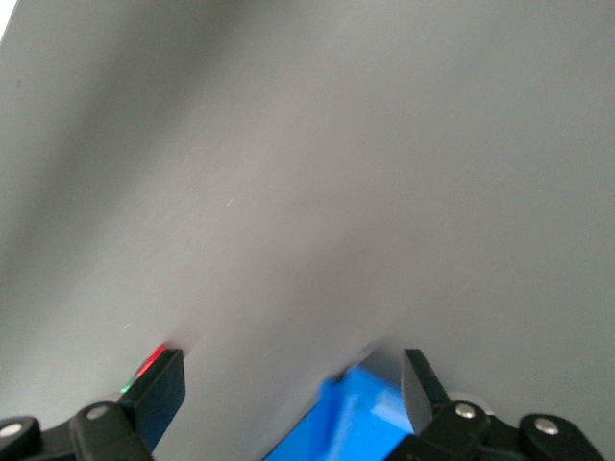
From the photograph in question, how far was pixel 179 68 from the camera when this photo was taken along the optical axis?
1.368 feet

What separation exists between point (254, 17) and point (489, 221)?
0.365 meters

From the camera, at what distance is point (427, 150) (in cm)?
43.9

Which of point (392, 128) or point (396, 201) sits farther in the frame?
point (396, 201)

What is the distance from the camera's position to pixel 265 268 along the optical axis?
0.507 metres

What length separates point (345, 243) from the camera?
0.488m

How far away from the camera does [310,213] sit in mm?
474

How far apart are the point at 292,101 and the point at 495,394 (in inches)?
20.26

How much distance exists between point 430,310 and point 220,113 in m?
0.379

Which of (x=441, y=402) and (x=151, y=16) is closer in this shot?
(x=441, y=402)

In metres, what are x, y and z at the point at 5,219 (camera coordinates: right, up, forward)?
(-0.412, 0.017, 0.498)

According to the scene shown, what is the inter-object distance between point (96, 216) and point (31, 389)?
35.7 cm

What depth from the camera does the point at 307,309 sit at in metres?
0.528

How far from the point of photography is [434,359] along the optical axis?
0.544 metres

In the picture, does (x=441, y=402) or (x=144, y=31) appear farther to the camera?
(x=144, y=31)

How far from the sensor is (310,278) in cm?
50.9

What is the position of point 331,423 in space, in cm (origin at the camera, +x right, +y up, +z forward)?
(2.7, -24.5, 47.4)

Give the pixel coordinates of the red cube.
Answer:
(148, 365)
